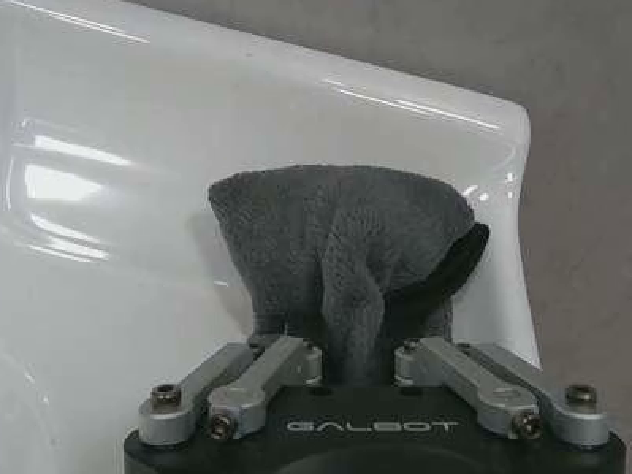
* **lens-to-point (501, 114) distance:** 0.27m
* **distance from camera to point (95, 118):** 0.26m
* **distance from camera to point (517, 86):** 0.27m
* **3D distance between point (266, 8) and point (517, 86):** 0.12m
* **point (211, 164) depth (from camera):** 0.26m
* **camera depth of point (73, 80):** 0.25m
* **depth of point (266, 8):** 0.25m
